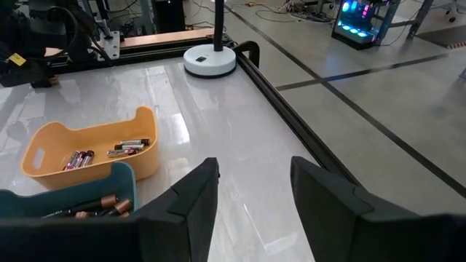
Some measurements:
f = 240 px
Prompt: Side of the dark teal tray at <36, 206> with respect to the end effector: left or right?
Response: Left

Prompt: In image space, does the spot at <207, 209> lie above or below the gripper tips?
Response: Below

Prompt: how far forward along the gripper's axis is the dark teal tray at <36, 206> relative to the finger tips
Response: 125 mm

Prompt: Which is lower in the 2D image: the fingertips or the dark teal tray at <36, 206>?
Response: The dark teal tray at <36, 206>

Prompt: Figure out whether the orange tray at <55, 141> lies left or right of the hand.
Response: Left

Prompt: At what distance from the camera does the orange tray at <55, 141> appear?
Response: 330 mm

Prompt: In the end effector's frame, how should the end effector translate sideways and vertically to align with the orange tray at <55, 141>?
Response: Left 261 mm and down 76 mm

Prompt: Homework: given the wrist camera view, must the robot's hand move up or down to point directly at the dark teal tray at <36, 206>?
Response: Down

